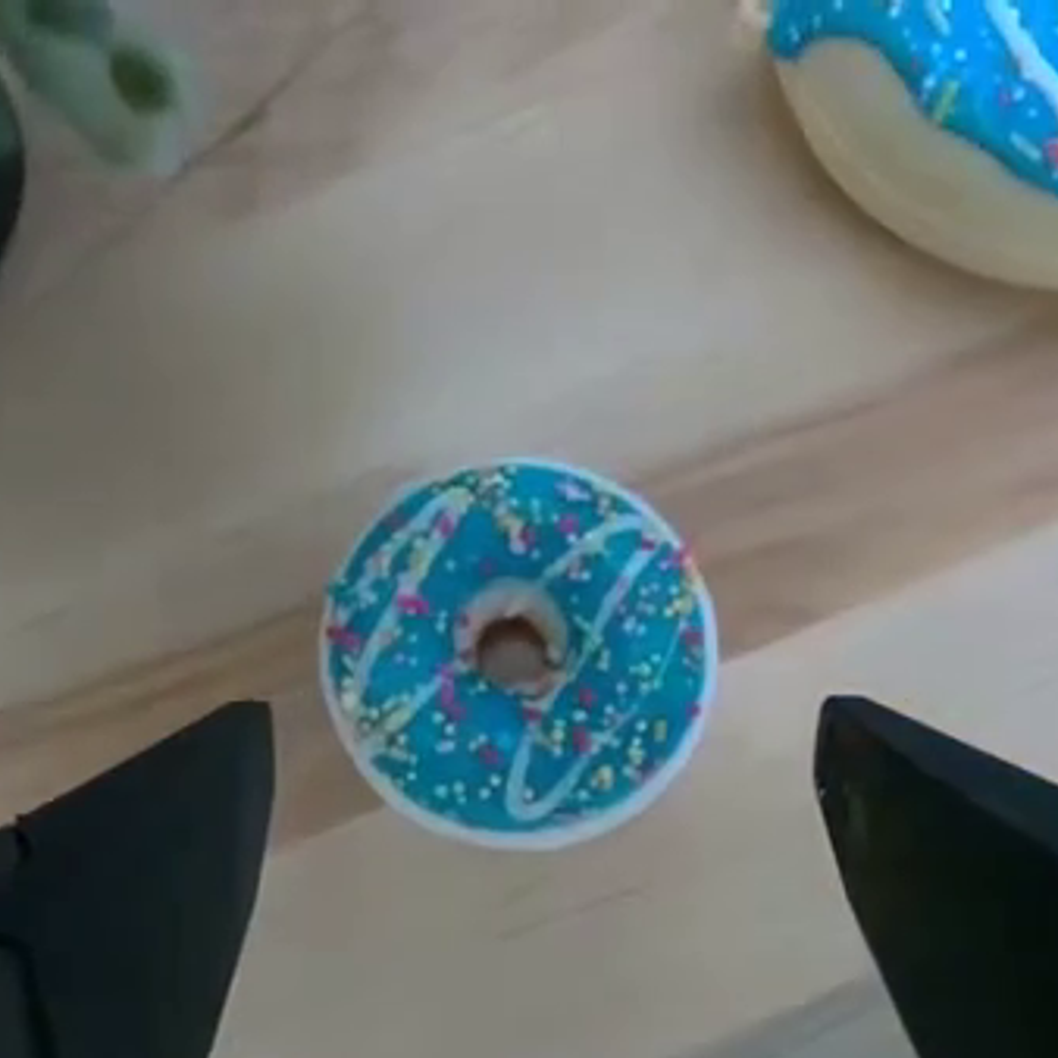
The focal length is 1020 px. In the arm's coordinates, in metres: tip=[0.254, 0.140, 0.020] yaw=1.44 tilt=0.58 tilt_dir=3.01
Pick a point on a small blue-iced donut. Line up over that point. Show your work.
Small blue-iced donut: pixel (518, 652)
Spot straight below the gripper: (541, 762)
Error right in the image ≈ -0.003 m
Error up in the image ≈ 0.014 m
Image right, in the arm's axes = (cos(yaw), sin(yaw)) = (cos(1.44), sin(1.44)) = (0.130, 0.991)
Image up, in the arm's axes = (-sin(yaw), cos(yaw)) = (-0.991, 0.130)
Move = error right · image right + error up · image up = -0.003 · (0.130, 0.991) + 0.014 · (-0.991, 0.130) = (-0.014, -0.001) m
New position = tip + move = (0.254, 0.140) + (-0.014, -0.001) = (0.240, 0.139) m
Distance to move = √((-0.014)² + (-0.001)²) = 0.014 m
Lined up to begin with (within 0.02 m)? 0.014 < 0.02, so yes
